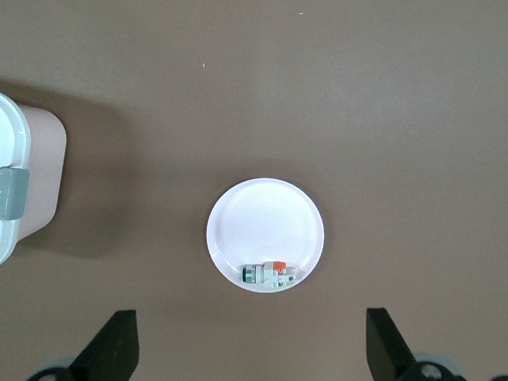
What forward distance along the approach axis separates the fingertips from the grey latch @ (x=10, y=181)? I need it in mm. 312 millimetres forward.
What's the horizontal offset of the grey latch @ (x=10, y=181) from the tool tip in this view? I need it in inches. About 12.3 inches left, I think.
